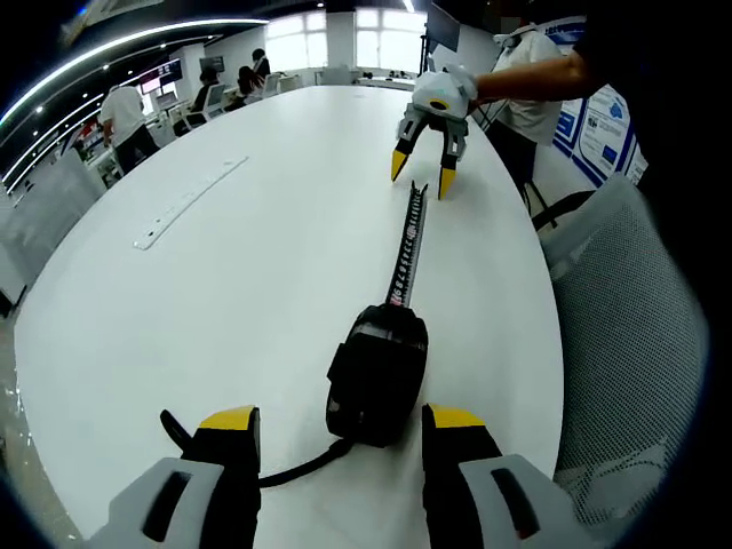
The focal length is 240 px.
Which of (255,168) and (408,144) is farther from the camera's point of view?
(255,168)

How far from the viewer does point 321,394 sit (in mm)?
172

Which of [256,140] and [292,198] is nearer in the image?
[292,198]

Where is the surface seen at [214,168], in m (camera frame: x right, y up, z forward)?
(-0.301, 0.265, 0.413)

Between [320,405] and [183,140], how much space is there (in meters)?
1.098

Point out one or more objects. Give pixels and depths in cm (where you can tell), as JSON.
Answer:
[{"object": "blade", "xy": [405, 247], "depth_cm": 26.0}, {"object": "grey mesh chair", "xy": [619, 286]}]

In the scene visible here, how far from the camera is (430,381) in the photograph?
0.578 feet

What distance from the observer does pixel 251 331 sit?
0.662 feet

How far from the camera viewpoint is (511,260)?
0.252 meters

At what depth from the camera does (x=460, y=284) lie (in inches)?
9.10

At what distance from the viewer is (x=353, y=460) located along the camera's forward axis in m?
0.143

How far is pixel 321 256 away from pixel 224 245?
0.424ft

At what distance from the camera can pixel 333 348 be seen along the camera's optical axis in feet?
0.636

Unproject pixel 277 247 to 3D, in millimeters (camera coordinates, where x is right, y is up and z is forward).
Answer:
(-86, 49, 262)

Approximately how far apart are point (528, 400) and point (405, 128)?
0.373 metres

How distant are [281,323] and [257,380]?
55mm

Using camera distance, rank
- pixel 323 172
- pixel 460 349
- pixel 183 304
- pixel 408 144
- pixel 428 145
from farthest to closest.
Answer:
pixel 428 145 → pixel 323 172 → pixel 408 144 → pixel 183 304 → pixel 460 349

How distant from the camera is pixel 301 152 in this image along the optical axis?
421 millimetres
